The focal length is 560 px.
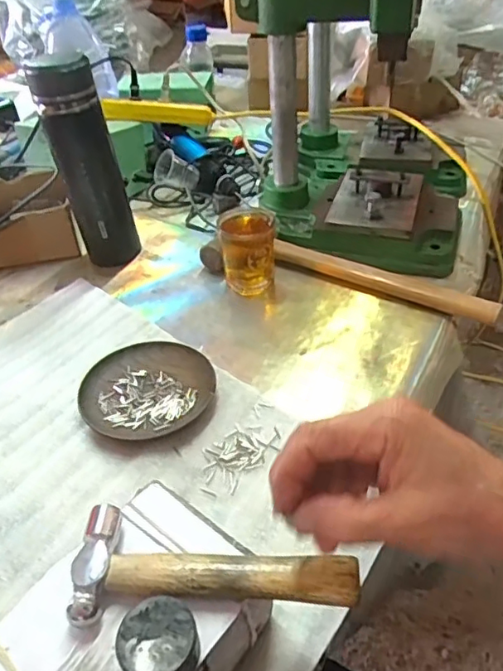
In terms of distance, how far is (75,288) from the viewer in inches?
24.57

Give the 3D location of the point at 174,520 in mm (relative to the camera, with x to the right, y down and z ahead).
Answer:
(-46, 110, 337)

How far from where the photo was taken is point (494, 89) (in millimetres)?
1076

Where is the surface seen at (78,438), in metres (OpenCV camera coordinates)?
(-0.141, 0.084, 0.462)

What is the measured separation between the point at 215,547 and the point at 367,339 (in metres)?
0.282

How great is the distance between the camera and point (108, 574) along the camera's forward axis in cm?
30.0

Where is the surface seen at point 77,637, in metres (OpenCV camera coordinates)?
(-0.088, 0.152, 0.290)

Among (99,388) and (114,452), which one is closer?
(114,452)

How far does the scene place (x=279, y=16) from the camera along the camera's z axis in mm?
553

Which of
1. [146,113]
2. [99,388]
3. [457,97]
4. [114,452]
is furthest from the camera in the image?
[457,97]

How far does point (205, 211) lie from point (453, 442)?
23.13 inches

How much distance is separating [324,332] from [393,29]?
0.304 m

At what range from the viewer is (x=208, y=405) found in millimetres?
475

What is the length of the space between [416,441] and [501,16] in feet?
4.258

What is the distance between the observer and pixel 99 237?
64.4 centimetres

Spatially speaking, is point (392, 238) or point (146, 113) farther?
point (146, 113)

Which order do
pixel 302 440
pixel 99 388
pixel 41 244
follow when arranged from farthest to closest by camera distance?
pixel 41 244 > pixel 99 388 > pixel 302 440

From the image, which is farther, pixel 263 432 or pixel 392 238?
pixel 392 238

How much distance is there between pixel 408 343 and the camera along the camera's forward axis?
532mm

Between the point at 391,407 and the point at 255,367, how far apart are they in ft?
0.908

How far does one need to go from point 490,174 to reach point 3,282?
0.684m

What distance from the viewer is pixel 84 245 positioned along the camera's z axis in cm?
67.8

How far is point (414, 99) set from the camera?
3.270ft
